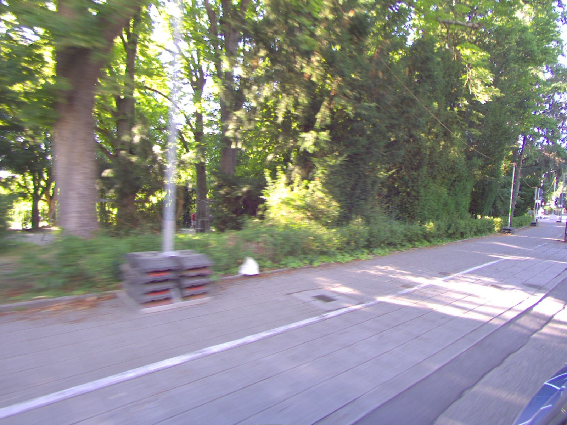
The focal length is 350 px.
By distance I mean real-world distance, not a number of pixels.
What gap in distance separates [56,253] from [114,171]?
17.4 ft

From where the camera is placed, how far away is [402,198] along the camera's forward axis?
486 inches

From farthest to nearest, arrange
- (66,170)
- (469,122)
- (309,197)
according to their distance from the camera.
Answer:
1. (469,122)
2. (309,197)
3. (66,170)

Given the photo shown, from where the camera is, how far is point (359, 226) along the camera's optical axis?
8.37m

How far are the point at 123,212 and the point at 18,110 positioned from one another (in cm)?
542

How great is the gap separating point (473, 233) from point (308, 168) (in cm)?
930

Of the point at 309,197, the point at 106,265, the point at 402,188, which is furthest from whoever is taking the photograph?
the point at 402,188

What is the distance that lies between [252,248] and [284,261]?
2.23 ft

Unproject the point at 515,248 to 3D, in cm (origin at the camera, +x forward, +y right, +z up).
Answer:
(1146, 740, -111)

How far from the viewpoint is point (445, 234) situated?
513 inches

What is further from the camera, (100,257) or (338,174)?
(338,174)

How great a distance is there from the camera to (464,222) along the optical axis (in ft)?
42.9

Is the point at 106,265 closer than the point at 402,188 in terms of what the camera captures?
Yes

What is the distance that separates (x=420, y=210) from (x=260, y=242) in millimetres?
7264

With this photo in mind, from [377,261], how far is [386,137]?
345 centimetres

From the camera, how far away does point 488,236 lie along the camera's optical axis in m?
14.8

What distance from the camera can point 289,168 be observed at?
9.35 meters

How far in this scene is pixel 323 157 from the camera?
832cm

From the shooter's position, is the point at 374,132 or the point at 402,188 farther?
the point at 402,188

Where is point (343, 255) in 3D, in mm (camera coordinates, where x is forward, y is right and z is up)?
(7869, 1322, -916)

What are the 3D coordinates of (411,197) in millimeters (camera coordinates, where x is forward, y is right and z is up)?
(12113, 4370, 500)

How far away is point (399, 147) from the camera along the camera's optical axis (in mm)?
10589

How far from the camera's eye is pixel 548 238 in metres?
15.8
